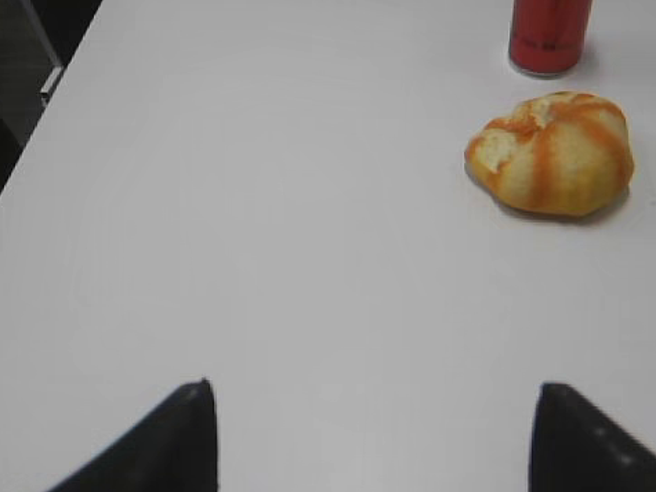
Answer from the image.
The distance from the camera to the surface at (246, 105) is 51 centimeters.
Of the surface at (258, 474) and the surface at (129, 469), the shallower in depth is the surface at (129, 469).
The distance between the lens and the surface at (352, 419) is 34 centimeters.
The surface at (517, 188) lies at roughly 40 centimeters from the camera.
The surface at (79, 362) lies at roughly 37 centimeters from the camera.
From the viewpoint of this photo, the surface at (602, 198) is 40 centimeters away.
